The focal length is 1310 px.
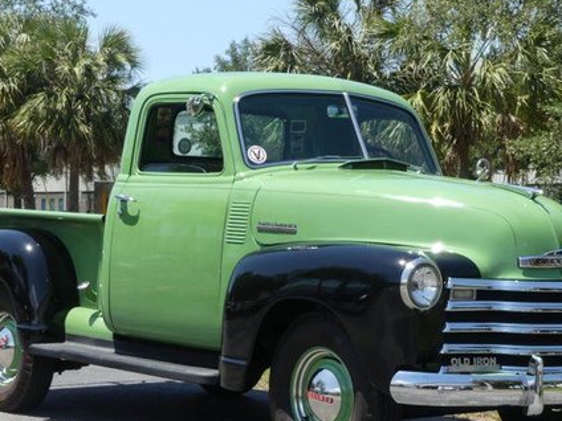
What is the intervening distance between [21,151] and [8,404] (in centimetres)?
2171

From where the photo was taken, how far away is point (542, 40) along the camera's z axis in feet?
65.2

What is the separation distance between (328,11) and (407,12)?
5.96ft

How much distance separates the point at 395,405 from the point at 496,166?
23.5 metres

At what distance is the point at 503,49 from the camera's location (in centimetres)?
1984

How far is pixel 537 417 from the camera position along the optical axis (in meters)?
7.78

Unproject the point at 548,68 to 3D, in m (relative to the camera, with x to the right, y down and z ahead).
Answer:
(4.18, -2.23, 20.46)

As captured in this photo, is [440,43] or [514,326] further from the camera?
[440,43]

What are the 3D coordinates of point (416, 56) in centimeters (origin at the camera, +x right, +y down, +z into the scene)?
(214, -243, 2064)

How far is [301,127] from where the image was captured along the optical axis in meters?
8.04

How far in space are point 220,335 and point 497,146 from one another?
52.0 feet

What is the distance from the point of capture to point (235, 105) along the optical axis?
26.1ft

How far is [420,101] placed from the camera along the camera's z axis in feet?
67.2

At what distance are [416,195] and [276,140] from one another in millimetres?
1347

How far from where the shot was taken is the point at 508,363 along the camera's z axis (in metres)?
6.41

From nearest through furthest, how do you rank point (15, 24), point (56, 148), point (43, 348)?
point (43, 348) < point (56, 148) < point (15, 24)

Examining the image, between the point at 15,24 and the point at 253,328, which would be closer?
the point at 253,328

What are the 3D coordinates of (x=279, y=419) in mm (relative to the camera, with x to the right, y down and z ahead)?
(-11, 1120, 7007)

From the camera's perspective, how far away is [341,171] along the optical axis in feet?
25.2

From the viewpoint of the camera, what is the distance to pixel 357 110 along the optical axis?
8.27 metres

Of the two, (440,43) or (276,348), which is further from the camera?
(440,43)

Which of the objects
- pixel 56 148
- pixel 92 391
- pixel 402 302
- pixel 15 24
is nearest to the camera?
pixel 402 302

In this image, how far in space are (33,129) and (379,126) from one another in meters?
19.7
